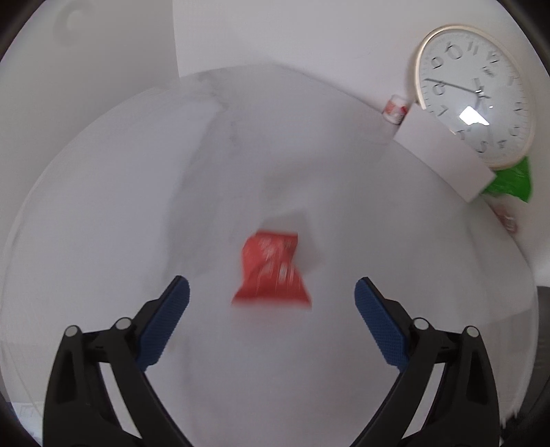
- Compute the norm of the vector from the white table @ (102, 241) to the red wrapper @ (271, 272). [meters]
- 0.183 m.
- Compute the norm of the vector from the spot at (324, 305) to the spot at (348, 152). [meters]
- 0.204 m.
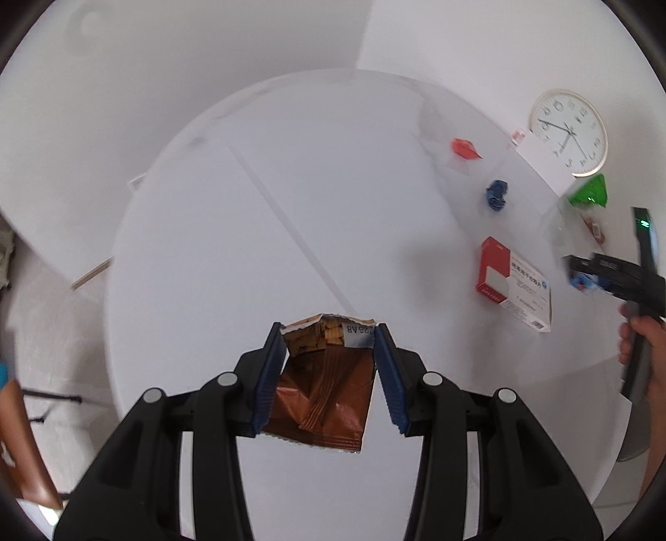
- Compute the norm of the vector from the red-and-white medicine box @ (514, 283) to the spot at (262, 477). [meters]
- 0.338 m.
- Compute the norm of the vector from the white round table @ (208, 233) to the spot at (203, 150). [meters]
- 0.160 m.
